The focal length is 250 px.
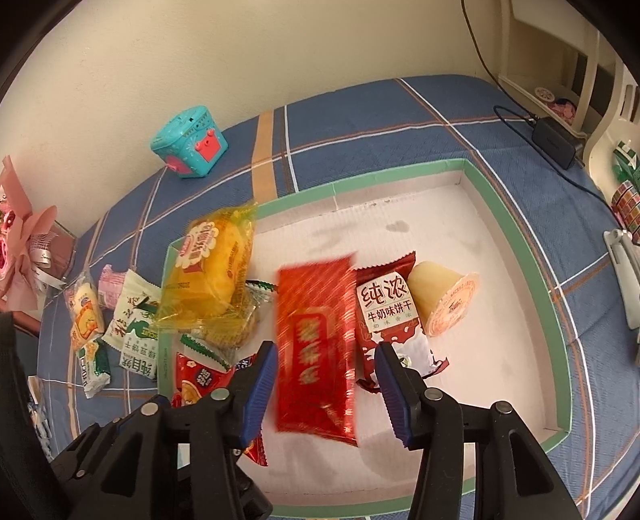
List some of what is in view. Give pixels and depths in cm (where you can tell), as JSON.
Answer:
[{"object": "flat red packet", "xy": [315, 344]}, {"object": "green-rimmed white tray", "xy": [521, 248], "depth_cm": 13.5}, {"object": "red milk-biscuit packet", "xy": [386, 308], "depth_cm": 14.0}, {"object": "teal toy box", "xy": [190, 147], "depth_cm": 26.7}, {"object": "jelly cup", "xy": [444, 296], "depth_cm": 11.8}, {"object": "yellow cake packet", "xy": [215, 268], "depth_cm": 14.5}]

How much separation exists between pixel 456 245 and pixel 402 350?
9.9 centimetres

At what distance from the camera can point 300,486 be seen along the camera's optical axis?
118mm

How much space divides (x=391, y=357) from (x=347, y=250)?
0.11 metres

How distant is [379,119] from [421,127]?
5.3 centimetres

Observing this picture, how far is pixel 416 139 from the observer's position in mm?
238

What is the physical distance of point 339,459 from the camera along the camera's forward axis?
0.12m

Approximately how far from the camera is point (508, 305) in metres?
0.14

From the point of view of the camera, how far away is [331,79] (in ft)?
1.12

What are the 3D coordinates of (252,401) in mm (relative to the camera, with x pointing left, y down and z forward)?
(24, 48, 73)

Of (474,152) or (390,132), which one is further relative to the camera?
(390,132)

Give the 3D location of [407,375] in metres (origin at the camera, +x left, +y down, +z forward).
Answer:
(-0.033, 0.043, 0.081)

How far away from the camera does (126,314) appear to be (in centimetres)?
20.1

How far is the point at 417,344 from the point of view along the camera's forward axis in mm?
125

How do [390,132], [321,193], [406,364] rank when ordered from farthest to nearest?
[390,132] → [321,193] → [406,364]

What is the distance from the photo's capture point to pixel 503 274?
15.2 centimetres

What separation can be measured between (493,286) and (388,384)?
126 mm
